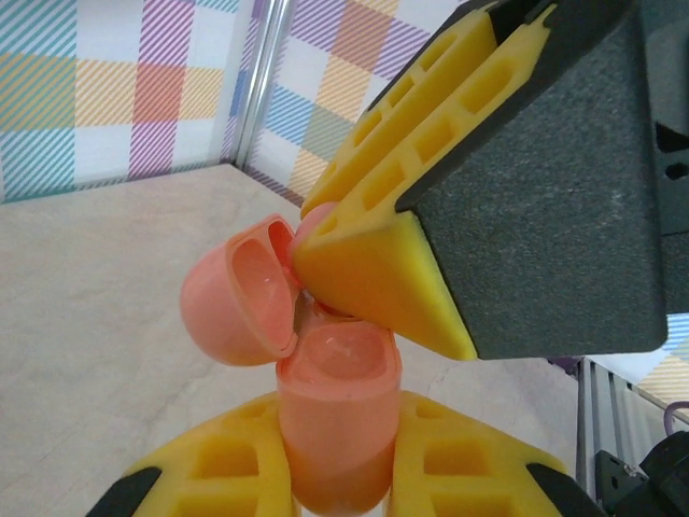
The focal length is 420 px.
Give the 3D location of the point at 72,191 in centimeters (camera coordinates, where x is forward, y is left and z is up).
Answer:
(59.3, 37.6, 9.7)

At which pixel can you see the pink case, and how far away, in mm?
(339, 415), 61 mm

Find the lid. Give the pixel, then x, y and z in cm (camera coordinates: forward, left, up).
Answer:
[240,293], at (6.1, 1.4, -0.5)

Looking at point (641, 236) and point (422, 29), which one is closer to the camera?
point (641, 236)

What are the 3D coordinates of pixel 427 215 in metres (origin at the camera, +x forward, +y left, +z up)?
(0.061, -0.013, 0.006)

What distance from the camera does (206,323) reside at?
0.06 meters

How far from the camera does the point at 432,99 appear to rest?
9.1cm

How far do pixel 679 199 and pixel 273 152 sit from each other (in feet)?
2.74

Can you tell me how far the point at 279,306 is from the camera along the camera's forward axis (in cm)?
7.8

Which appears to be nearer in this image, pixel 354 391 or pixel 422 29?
pixel 354 391

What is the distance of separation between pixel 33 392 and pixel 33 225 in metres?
0.24

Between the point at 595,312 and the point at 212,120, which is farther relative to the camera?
the point at 212,120

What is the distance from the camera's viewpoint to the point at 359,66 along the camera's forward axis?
28.27 inches

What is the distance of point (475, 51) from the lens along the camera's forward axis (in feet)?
0.28

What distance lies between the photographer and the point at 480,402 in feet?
1.66

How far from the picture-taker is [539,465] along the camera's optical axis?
0.06 m

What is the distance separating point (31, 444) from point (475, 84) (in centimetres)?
37.2

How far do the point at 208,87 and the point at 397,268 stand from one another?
2.467 feet

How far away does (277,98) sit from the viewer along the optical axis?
2.654ft
